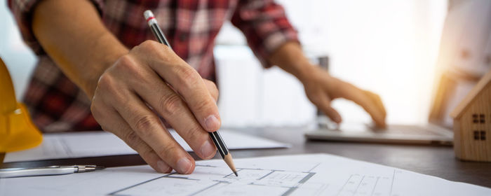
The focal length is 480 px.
Please tell me the depth of the pencil at [212, 134] as seen from the camera.
[A] 50.4 centimeters
[B] 12.3 centimeters
[C] 24.9 centimeters
A
What's the spatial distance between the pencil at [212, 134] and the white paper sheet at [119, 146]?
[A] 20.3 centimeters
[B] 10.5 centimeters
[C] 5.4 centimeters
[D] 2.8 centimeters
A
What's the camera depth reading for the spot at [13, 138]?
[A] 61.9 centimeters
[B] 29.5 centimeters
[C] 14.0 centimeters
A
